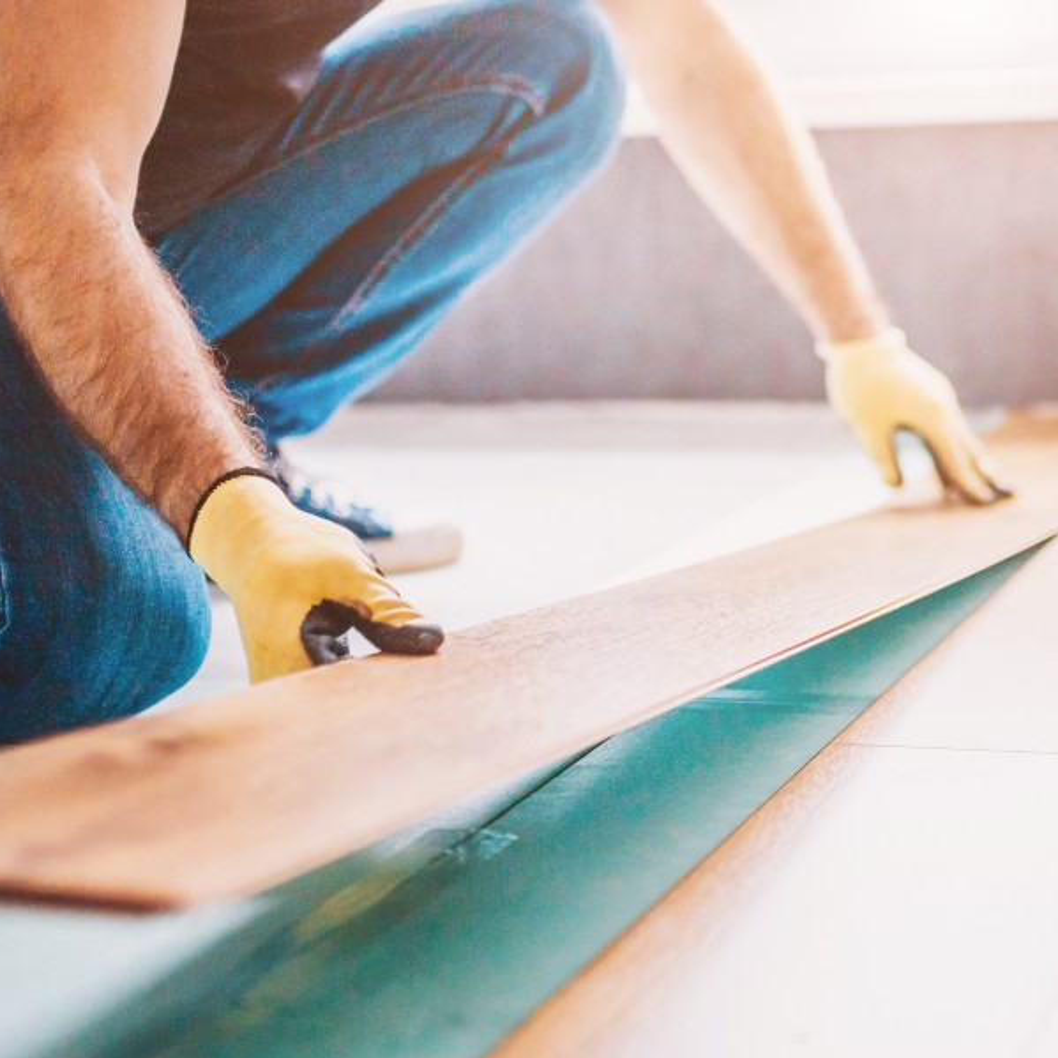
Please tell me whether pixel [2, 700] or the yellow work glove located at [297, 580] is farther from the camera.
Pixel [2, 700] is further away.

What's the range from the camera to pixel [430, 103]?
Estimated at 6.0ft.

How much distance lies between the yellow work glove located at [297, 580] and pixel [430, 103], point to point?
About 2.1ft apart.

